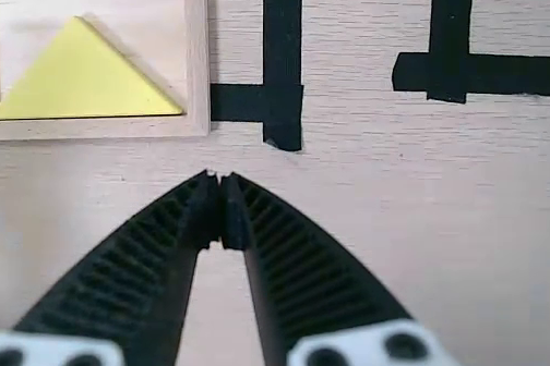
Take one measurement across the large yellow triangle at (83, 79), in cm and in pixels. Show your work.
Real span ~ 4.8 cm
Opposite edges: (82, 17), (85, 117)
Apparent span = sqrt((85 - 82)**2 + (117 - 17)**2) = 100 px
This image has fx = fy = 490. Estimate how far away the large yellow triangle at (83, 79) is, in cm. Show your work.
Distance = focal length * real span / apparent span = 490 * 4.8 / 100 = 23.5 cm
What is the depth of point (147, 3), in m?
0.241
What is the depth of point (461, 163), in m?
0.244
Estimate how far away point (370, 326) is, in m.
0.082
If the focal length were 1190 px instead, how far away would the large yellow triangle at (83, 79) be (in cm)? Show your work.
Distance = focal length * real span / apparent span = 1190 * 4.8 / 100 = 57.1 cm
